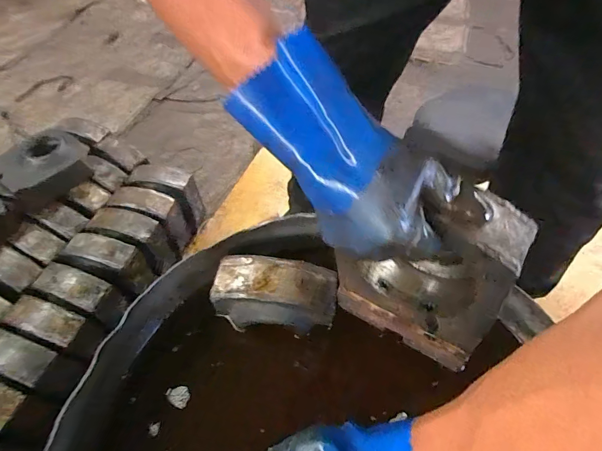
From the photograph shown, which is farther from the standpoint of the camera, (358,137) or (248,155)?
(248,155)

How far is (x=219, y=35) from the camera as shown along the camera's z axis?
0.855 feet

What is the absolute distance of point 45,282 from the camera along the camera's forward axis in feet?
2.42

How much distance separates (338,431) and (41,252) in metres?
0.79

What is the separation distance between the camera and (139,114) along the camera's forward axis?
54.44 inches

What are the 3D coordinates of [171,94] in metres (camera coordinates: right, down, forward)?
(-0.519, -0.525, 1.462)

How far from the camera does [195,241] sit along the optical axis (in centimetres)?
101.4

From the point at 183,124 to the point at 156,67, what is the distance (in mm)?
499

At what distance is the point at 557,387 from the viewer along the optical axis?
16.3 cm

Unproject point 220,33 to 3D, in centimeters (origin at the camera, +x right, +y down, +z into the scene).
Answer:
(-5.7, -13.7, 26.0)

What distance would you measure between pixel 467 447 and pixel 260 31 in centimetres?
29.8

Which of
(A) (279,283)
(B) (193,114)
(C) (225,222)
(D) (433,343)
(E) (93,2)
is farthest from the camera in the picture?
(E) (93,2)

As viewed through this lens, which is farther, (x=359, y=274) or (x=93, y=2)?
(x=93, y=2)

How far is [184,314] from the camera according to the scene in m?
0.52

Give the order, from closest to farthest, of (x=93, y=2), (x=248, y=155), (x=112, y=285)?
(x=112, y=285) → (x=248, y=155) → (x=93, y=2)

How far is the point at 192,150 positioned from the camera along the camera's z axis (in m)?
1.27

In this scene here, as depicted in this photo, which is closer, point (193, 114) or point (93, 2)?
point (193, 114)

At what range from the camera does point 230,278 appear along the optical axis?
0.47 m

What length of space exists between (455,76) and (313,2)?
1261mm

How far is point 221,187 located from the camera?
1.15 m

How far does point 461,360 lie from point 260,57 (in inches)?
13.13

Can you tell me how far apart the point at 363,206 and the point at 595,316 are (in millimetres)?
137

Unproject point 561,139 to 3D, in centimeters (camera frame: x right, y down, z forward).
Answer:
(37.3, -12.3, 52.8)
